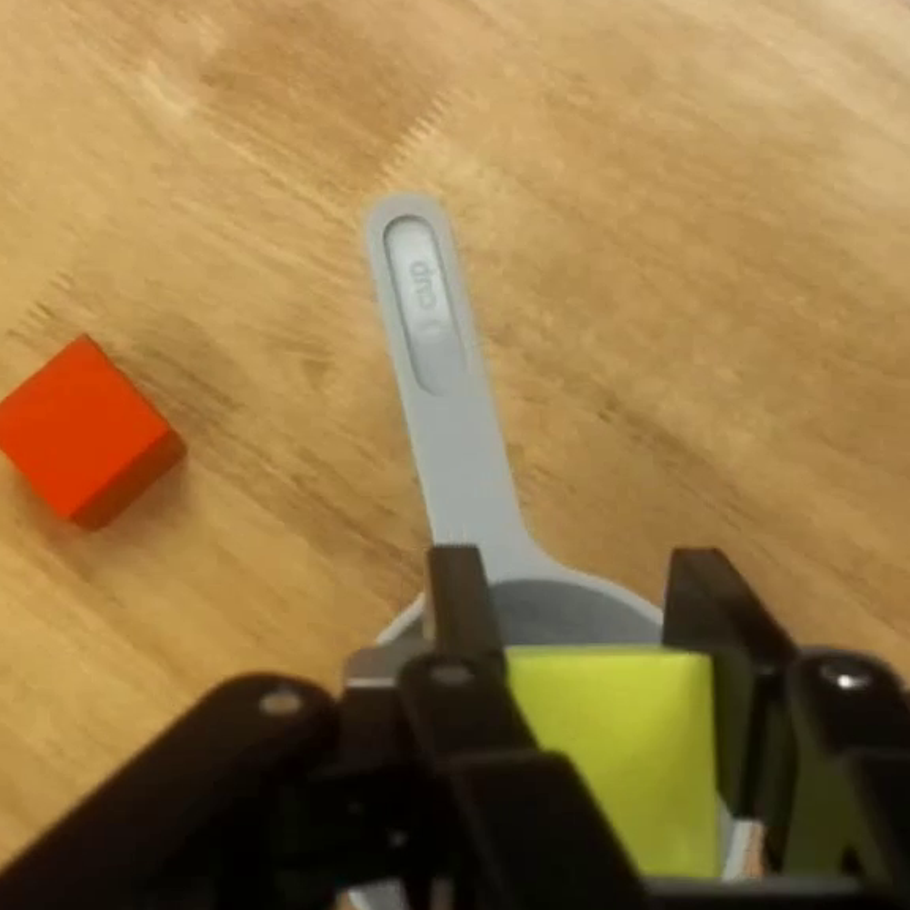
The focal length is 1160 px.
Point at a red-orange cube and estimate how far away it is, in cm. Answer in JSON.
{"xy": [89, 443], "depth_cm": 27.0}
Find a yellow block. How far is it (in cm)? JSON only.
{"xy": [616, 700], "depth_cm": 14.6}
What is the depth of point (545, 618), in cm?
23.7
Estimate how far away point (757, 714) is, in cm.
13.4
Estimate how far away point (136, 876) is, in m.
0.094
